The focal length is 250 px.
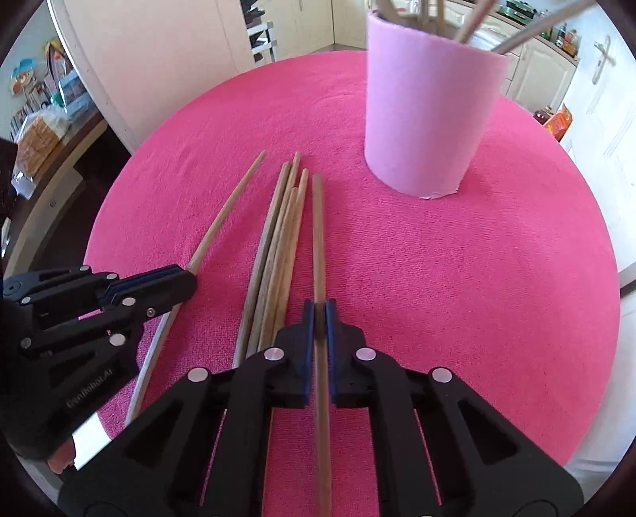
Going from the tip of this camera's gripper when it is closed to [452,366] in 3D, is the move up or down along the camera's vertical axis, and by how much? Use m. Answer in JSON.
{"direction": "down", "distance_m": 0.031}

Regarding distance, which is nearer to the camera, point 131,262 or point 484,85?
point 484,85

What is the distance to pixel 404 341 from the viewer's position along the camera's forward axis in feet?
0.40

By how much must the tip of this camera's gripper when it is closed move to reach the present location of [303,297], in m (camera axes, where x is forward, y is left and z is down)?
(0.008, 0.010, -0.007)

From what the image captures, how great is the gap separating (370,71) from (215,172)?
14.5cm

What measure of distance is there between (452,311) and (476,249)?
0.05 metres

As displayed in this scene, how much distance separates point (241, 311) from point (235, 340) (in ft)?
0.06

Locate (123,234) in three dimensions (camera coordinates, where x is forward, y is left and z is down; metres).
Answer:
(0.171, 0.178, -0.010)

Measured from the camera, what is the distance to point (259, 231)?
0.519 ft

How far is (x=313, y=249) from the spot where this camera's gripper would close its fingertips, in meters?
0.04

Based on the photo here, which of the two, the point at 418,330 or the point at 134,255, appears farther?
the point at 134,255

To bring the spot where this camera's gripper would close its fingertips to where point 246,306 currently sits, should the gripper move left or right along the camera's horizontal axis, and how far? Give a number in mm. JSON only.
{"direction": "left", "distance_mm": 43}

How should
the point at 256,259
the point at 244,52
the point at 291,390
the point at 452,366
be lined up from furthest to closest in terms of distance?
the point at 244,52 > the point at 256,259 > the point at 452,366 > the point at 291,390

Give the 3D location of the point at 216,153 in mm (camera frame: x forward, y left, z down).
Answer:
(199, 94, -84)

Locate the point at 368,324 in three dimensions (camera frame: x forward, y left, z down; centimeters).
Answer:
(12.7, -2.6, 4.3)

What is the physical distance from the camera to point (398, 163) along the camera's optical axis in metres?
0.14

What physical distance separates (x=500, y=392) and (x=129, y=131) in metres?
0.54

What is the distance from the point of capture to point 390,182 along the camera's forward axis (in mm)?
160

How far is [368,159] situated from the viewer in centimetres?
16.8

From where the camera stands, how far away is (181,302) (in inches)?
5.50

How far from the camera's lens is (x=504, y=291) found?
124 millimetres

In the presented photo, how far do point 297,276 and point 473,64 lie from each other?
0.14 meters

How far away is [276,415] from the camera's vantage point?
0.352ft

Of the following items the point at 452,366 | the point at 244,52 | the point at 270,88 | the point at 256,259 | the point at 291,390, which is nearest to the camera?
the point at 291,390

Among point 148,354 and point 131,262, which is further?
point 131,262

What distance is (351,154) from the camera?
0.599 feet

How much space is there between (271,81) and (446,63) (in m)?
0.25
